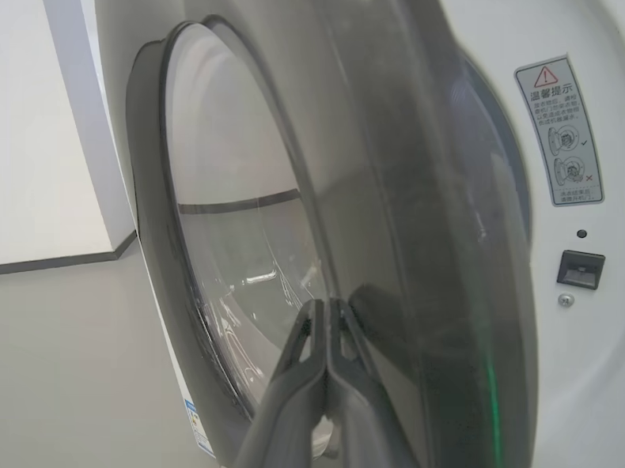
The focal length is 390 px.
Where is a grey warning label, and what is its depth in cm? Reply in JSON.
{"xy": [547, 83], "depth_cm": 19.4}
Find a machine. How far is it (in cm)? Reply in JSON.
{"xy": [529, 175], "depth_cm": 21.5}
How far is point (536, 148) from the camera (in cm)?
20.7
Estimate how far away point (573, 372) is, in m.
0.233
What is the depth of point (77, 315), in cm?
117.5
